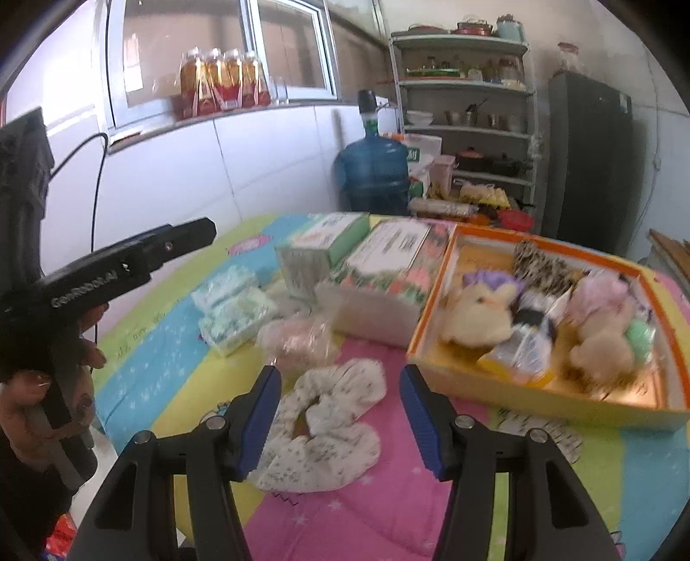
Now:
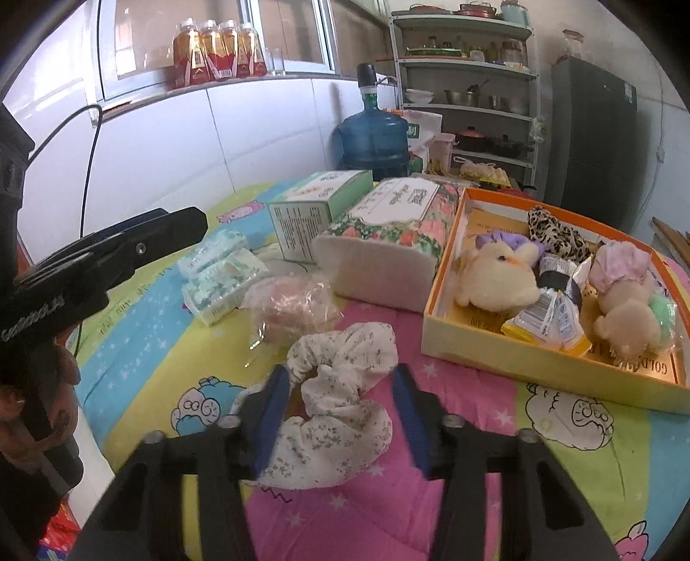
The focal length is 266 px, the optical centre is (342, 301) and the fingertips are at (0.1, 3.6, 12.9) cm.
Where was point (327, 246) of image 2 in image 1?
[327, 293]
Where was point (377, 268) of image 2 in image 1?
[370, 311]
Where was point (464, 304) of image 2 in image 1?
[446, 342]
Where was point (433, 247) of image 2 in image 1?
[418, 294]
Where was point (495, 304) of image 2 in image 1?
[472, 342]
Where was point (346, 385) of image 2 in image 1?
[342, 411]
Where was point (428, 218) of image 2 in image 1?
[416, 265]
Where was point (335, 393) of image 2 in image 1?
[333, 417]
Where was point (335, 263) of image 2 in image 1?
[335, 306]
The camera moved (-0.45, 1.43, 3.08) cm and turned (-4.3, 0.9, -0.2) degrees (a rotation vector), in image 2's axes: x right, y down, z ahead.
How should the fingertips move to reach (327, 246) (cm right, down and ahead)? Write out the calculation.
In image 1: (327, 293)
Lens distortion: small
Corrected for the turn = (327, 293) rotated by (4.3, -0.9, 0.2) degrees = (323, 273)
Shift in y = 273 - 246 = 27 px
Pixels from centre = 273 - 301 = -28 px
Depth = (focal length × move down - pixels from centre × move ahead) / shift = (266 × 1.43 - (-28) × 3.08) / 27 = (380.38 - (-86.24)) / 27 = 466.62 / 27 = 17.3 cm
Right of the camera = (x - centre x) × depth / focal length = (327 - 342) × 17.3 / 266 = -1.0 cm
Down from the camera = (y - centre y) × depth / focal length = (246 - 301) × 17.3 / 266 = -3.6 cm
From the fingertips = (right, down, depth) - fingertips = (-1.0, -3.6, 17.3) - (0.1, 3.6, 12.9) = (-1.1, -7.2, 4.4) cm
Would closing now pinch that exact spot? no
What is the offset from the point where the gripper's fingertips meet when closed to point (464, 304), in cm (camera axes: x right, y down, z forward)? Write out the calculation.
In image 1: (446, 342)
Lens distortion: too large to triangulate
Depth ≈ 16.8 cm
Right of the camera ≈ 8.4 cm
Down from the camera ≈ 0.2 cm
From the fingertips = (right, down, depth) - fingertips = (8.4, 0.2, 16.8) - (0.1, 3.6, 12.9) = (8.3, -3.4, 3.9) cm
Would closing now pinch that exact spot? no
